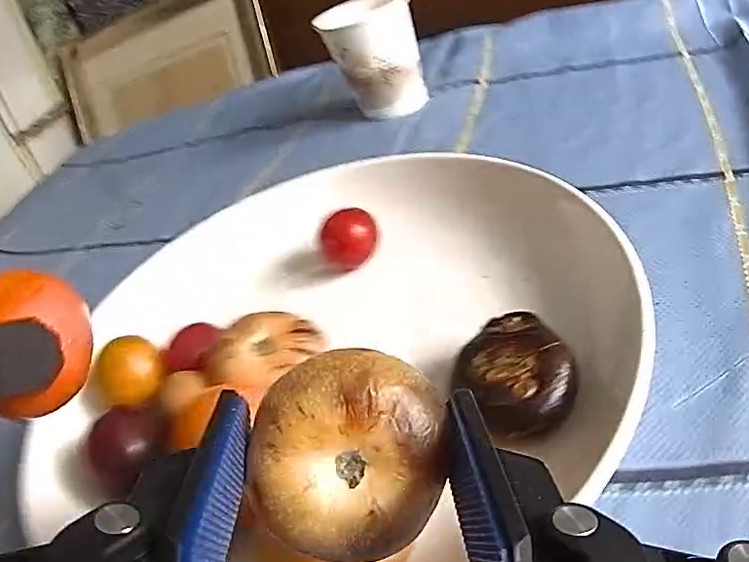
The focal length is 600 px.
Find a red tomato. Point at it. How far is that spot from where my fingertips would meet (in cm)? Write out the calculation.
Where the fingertips would meet: pixel (354, 421), depth ≈ 12.9 cm
Red tomato: pixel (347, 239), depth ≈ 27.9 cm
Ahead = object depth − fingertip depth = 27.9 − 12.9 = 15.0 cm
Right of the fingertips ≈ -0.2 cm
Down from the fingertips ≈ -4.4 cm
Straight-line distance = √(ahead² + right² + down²) = √(15.0² + (-0.2)² + (-4.4)²) = 15.6 cm
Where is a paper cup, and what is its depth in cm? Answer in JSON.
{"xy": [369, 32], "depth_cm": 40.5}
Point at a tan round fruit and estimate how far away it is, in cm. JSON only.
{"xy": [347, 450], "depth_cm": 11.2}
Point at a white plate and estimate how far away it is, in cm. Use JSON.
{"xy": [482, 239], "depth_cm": 26.8}
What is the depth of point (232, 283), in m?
0.31
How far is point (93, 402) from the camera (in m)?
0.26
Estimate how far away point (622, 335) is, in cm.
17.5
